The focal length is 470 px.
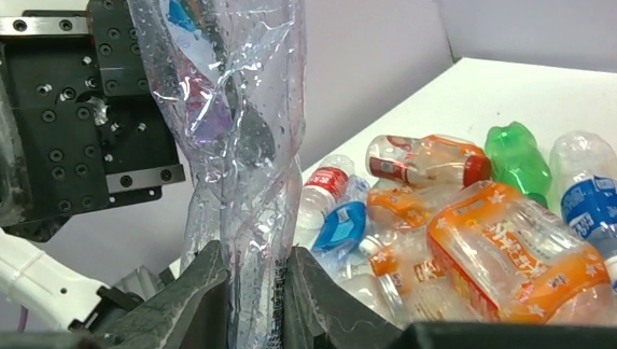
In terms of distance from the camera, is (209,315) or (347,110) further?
(347,110)

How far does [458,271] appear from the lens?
0.443m

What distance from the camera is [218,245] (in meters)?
0.126

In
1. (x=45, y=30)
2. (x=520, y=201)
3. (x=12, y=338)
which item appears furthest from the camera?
(x=520, y=201)

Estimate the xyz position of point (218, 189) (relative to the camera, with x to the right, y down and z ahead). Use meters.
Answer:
(-0.024, 0.004, 0.123)

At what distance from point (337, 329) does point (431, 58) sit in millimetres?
972

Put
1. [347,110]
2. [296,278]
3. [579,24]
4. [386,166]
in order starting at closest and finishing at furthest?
1. [296,278]
2. [386,166]
3. [579,24]
4. [347,110]

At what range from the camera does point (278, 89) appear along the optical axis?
122 mm

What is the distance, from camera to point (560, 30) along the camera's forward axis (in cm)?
77.8

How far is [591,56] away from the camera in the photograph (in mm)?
760

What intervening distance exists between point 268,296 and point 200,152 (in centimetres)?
4.2

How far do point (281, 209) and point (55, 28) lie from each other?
15.8cm

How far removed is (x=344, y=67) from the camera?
89.3cm

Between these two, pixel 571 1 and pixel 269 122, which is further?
pixel 571 1

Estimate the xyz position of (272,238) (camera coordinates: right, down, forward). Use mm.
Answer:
(-9, 16, 118)

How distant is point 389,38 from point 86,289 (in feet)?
2.304

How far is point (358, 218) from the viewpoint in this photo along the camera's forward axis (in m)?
0.619

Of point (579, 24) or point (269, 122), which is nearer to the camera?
point (269, 122)

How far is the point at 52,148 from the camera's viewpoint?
0.647 ft

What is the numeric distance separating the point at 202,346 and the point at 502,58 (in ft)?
3.119

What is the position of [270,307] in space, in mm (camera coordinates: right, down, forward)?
(-9, 32, 112)

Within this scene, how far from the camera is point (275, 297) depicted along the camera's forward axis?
0.113 m

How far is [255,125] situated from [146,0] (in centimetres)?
4.5
